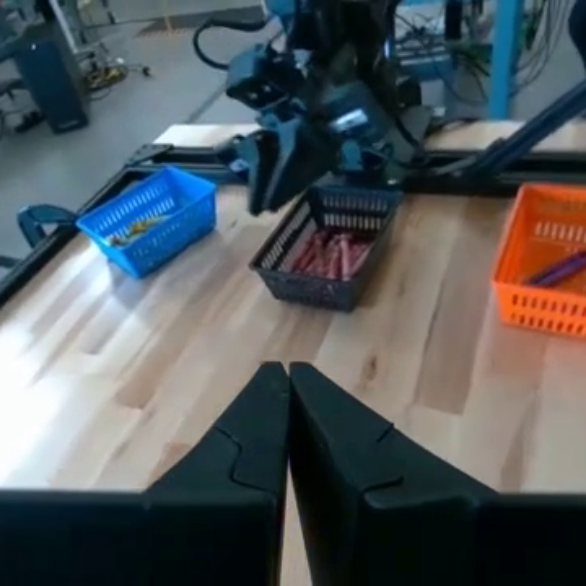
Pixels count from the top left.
### Estimate the distance between the camera and the black basket at <313, 288>. In mm, please. No need to be exact. Leave out the unit.
505

### What does the blue basket at <166, 231> measure across? In mm, please. No need to be exact. Leave out the unit.
159

### Which is the more faraway one, the blue basket at <166, 231> or the orange basket at <565, 310>?
blue basket

### What's the distance between the blue basket at <166, 231> and the orange basket at <565, 310>? In mm, please. No need to be exact. Leave out the unit.
414

